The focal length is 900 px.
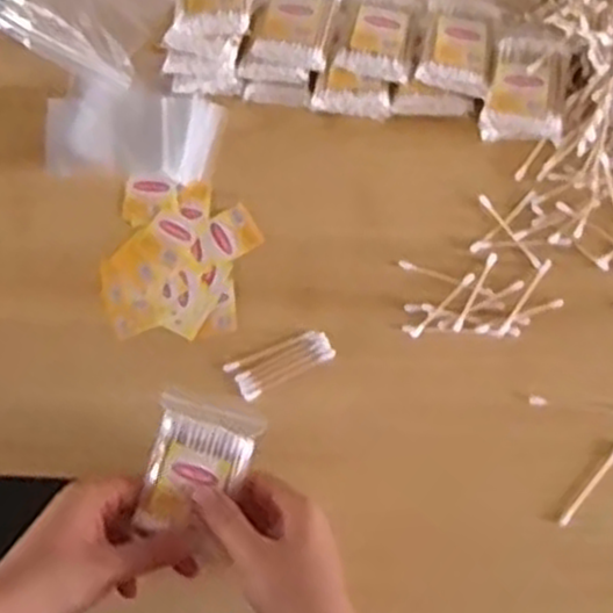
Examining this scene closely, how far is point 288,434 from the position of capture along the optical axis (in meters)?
0.640

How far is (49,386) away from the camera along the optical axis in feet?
2.154

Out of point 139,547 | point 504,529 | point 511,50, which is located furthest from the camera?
point 511,50

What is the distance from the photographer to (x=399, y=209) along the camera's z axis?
70.7 cm

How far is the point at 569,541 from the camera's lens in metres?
0.617

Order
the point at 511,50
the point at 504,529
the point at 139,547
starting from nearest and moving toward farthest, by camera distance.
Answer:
the point at 139,547 < the point at 504,529 < the point at 511,50

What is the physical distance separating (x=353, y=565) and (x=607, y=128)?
367mm

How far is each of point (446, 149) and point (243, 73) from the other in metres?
0.174

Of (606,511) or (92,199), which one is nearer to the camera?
(606,511)

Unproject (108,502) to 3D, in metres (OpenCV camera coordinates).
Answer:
(-0.122, 0.121, 0.563)

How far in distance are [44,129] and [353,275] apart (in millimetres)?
274

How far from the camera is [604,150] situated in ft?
2.269

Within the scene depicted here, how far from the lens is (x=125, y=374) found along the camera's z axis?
66.0cm

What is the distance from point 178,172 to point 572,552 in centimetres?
39.8

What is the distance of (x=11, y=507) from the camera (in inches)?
24.95

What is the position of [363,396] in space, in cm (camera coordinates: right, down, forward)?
(4.0, 6.3, 64.5)

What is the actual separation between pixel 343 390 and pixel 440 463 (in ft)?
0.274

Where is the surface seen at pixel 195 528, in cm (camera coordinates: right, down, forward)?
(-6.8, 13.6, 56.1)

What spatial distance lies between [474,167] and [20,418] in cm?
39.4

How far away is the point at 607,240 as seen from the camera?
2.241 feet

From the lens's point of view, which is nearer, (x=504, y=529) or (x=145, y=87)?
(x=504, y=529)

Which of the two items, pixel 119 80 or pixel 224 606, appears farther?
pixel 119 80

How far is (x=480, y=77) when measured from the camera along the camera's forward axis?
0.693m
